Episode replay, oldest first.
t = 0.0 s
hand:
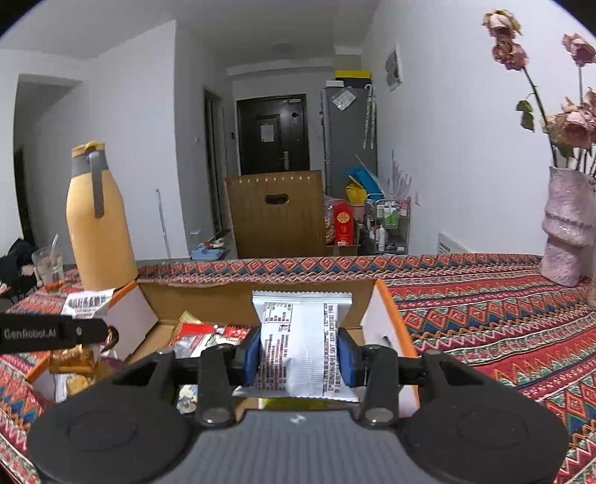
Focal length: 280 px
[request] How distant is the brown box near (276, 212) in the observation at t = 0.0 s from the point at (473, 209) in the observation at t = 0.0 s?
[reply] 847 mm
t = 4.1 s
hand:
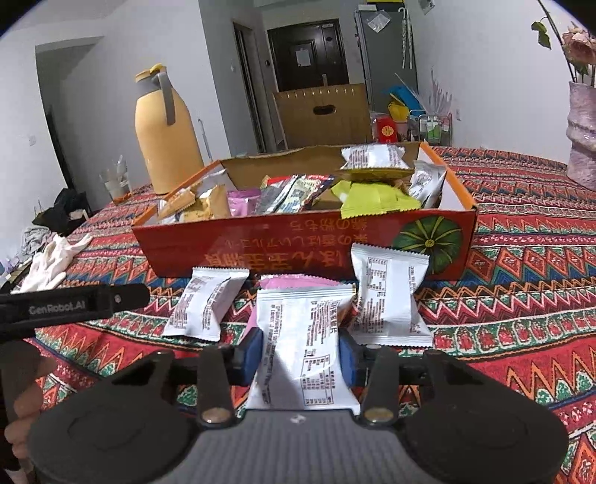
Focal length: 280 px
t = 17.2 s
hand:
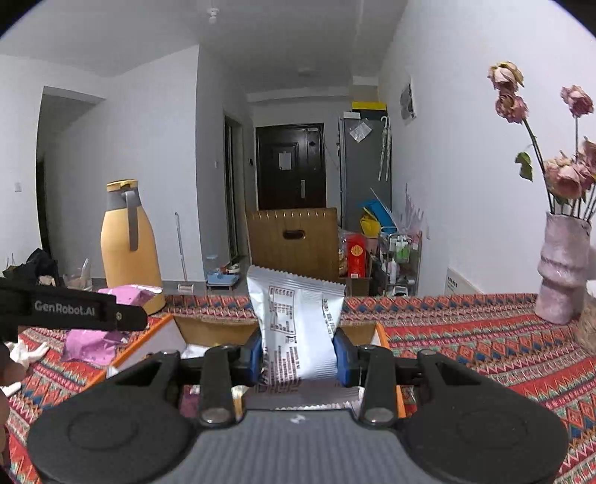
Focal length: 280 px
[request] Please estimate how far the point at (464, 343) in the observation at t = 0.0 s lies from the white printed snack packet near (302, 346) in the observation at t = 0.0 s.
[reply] 262 mm
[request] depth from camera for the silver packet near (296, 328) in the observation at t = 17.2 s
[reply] 130 mm
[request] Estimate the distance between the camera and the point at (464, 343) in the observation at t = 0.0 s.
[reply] 288 mm
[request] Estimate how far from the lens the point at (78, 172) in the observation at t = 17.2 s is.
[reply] 2596 mm
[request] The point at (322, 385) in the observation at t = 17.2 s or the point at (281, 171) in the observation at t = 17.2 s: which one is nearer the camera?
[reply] the point at (322, 385) in the observation at t = 17.2 s
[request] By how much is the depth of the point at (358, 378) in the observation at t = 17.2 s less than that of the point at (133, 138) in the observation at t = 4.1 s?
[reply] 2507 mm
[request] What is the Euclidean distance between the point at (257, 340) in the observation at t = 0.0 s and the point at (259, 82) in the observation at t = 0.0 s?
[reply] 4955 mm
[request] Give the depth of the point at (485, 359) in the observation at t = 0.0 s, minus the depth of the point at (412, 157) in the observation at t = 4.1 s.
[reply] -106 mm
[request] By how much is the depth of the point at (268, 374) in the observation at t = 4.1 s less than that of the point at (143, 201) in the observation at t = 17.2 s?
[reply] 2547 mm
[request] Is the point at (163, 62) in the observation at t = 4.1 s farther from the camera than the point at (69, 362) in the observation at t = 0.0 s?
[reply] yes
